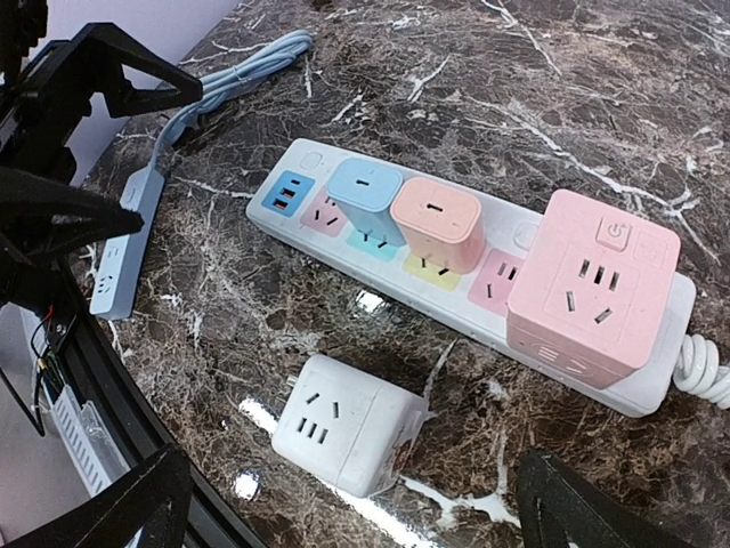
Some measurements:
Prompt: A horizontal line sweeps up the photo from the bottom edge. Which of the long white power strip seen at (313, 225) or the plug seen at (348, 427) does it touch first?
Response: the plug

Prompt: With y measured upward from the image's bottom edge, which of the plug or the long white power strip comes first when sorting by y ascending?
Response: the plug

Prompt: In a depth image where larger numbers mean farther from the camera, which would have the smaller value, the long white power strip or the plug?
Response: the plug

